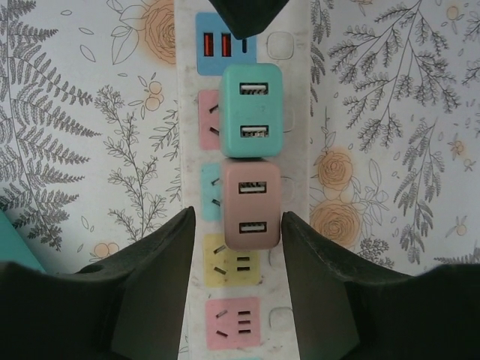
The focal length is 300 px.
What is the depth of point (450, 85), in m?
0.215
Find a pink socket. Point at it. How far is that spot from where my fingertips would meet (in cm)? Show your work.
Where the fingertips would meet: pixel (238, 216), depth ≈ 14.9 cm
Pink socket: pixel (232, 322), depth ≈ 18.5 cm
Forward = object depth - fingertip depth = 18.5 - 14.9 = 3.6 cm
Right of the fingertips ≈ -0.4 cm
Down from the fingertips ≈ 7.1 cm
Straight-line distance = sqrt(forward^2 + right^2 + down^2) = sqrt(3.6^2 + (-0.4)^2 + 7.1^2) = 8.0 cm
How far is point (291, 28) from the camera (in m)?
0.168
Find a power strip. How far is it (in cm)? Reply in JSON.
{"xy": [296, 150], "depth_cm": 17.6}
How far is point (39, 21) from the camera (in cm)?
18.1
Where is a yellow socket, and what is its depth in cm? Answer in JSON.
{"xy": [232, 262], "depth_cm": 18.0}
